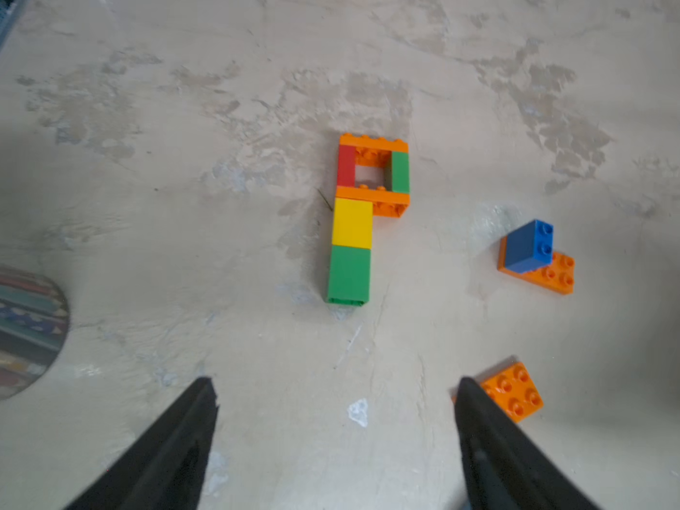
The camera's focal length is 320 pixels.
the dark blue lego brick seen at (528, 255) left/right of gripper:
Right.
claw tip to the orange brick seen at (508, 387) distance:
22.0 cm.
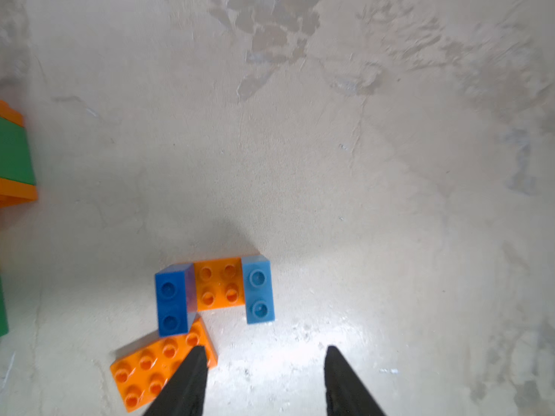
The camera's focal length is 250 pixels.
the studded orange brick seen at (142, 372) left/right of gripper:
Left.
